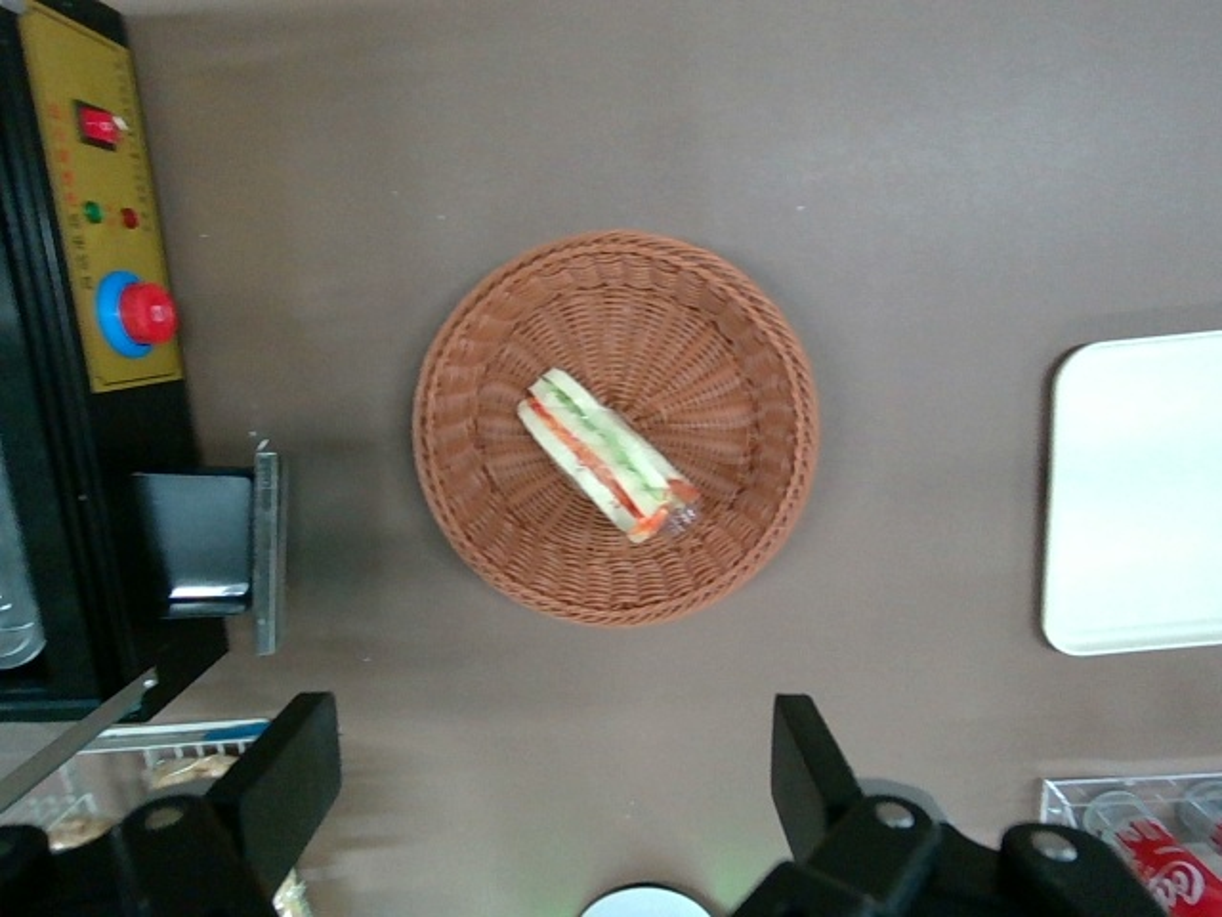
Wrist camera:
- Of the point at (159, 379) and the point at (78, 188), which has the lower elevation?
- The point at (159, 379)
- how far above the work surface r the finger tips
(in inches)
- 17.1 inches
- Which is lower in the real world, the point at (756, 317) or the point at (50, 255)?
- The point at (756, 317)
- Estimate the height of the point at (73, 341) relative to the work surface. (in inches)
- 5.0 inches
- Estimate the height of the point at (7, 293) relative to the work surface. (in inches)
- 5.9 inches
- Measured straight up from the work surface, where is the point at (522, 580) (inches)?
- 1.7 inches
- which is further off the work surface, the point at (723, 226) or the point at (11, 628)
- The point at (11, 628)
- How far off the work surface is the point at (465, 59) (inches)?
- 0.0 inches
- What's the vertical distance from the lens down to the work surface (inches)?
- 22.8 inches
